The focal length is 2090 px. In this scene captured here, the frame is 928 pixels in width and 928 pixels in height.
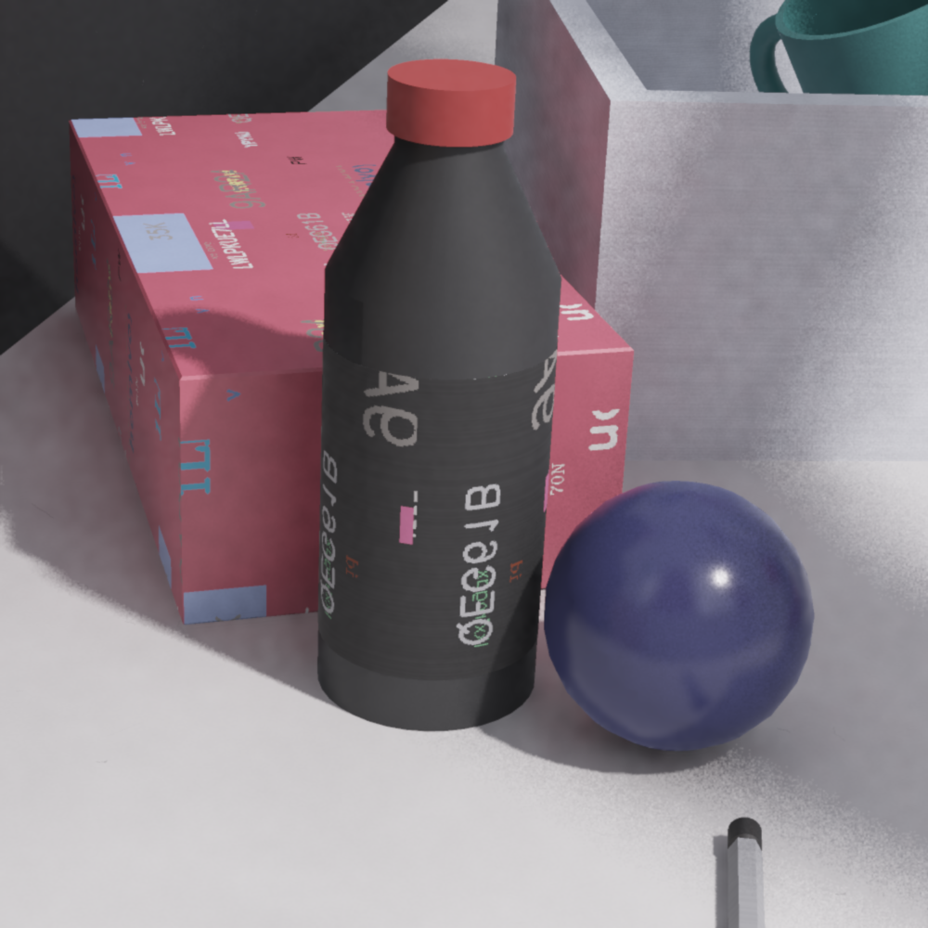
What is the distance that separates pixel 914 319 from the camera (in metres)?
0.673

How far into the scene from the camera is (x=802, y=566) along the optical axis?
0.510 meters

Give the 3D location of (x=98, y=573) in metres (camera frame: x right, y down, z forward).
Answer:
(-0.104, 0.031, 0.596)

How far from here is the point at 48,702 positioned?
0.531m

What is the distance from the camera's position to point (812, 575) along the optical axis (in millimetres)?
615

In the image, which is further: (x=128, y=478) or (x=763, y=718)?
(x=128, y=478)

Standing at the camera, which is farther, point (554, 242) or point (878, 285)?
point (554, 242)

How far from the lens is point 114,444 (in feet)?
2.223

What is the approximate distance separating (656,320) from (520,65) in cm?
21.6

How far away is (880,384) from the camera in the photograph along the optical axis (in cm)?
68.1

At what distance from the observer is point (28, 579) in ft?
1.939

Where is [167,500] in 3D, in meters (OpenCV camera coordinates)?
(-0.082, 0.010, 0.581)

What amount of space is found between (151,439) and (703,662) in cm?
19.5

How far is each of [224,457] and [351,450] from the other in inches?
2.40

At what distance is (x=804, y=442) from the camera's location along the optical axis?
27.07 inches

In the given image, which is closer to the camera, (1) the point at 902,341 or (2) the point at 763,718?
(2) the point at 763,718

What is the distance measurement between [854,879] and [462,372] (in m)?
0.147
